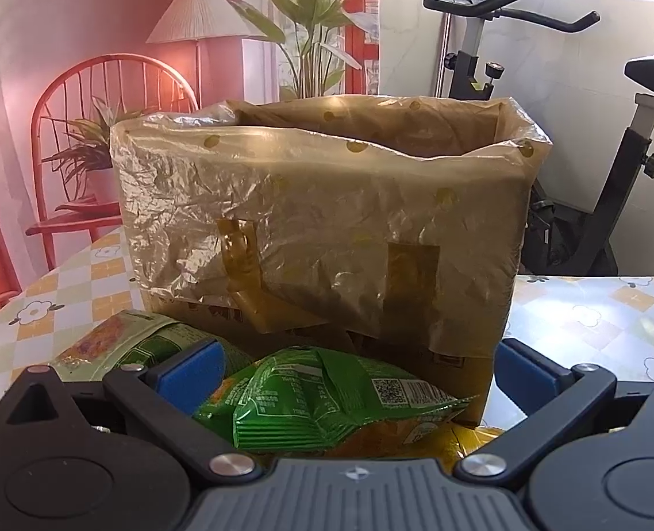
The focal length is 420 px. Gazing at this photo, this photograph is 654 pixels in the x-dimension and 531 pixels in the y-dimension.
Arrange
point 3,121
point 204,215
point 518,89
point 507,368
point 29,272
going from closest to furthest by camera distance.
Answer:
point 507,368 < point 204,215 < point 3,121 < point 29,272 < point 518,89

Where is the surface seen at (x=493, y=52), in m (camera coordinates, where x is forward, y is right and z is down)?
(1.269, 0.569, -0.731)

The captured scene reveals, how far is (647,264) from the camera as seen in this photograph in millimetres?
981

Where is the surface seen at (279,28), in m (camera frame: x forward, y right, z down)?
(0.884, -0.119, -0.545)

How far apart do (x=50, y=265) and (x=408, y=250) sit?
0.94 meters

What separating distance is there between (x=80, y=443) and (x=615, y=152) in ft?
4.29

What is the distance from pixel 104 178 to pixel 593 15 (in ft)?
4.24

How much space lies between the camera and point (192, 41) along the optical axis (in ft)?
2.65

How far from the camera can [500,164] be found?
189 mm

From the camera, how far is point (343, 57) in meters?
1.00

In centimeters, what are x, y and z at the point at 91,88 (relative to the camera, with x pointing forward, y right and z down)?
(74.9, -50.4, -36.0)

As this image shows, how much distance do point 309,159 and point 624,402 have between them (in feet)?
0.60

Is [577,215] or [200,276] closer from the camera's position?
[200,276]

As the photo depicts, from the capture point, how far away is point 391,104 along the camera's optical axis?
0.38m

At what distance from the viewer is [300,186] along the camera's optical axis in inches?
9.06

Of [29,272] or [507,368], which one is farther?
[29,272]

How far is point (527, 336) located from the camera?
1.296ft

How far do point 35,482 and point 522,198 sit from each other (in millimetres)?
212

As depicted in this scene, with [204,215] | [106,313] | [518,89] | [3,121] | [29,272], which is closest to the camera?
[204,215]

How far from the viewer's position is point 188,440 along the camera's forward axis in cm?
6.4

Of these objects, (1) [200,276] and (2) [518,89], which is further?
(2) [518,89]

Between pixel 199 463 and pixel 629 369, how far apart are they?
1.361 feet

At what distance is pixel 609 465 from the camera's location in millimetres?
49
